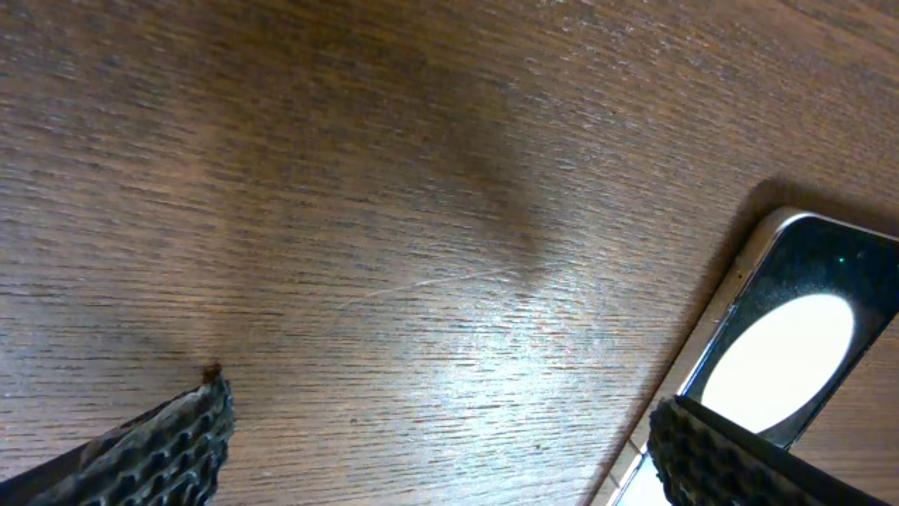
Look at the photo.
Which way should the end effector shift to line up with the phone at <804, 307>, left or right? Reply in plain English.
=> To bring the tool in line with the phone at <804, 307>, nudge it right.
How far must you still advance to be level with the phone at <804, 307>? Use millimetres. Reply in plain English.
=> The along-axis distance from the fingertips to the phone at <804, 307> works out to 44 millimetres.
